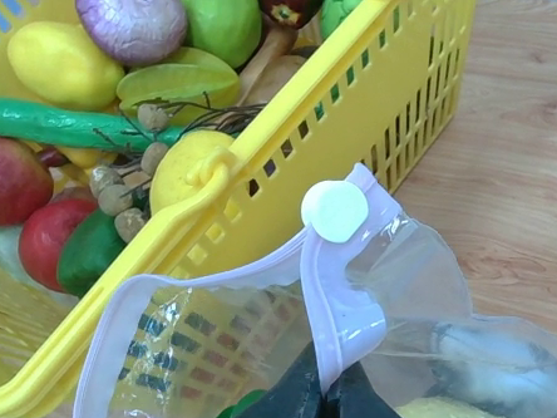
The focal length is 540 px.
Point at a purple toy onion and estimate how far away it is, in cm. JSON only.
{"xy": [133, 23], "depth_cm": 38.0}
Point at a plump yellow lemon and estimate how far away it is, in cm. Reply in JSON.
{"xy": [171, 187], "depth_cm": 32.6}
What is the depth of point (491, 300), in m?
0.459
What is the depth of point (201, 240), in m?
0.276
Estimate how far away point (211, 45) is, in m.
0.433
